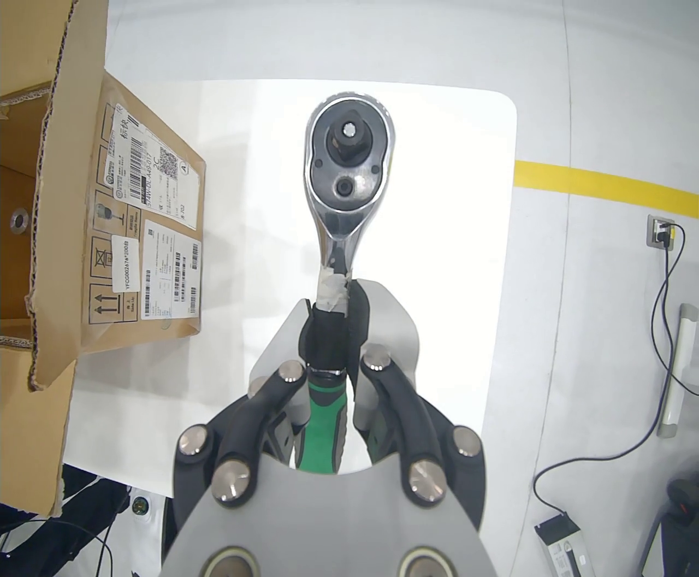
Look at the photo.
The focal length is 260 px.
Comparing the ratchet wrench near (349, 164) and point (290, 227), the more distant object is point (290, 227).
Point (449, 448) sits 68 mm from the camera.
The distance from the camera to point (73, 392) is 366 mm.
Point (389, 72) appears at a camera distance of 995 mm.
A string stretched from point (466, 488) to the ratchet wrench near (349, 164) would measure 104 mm.
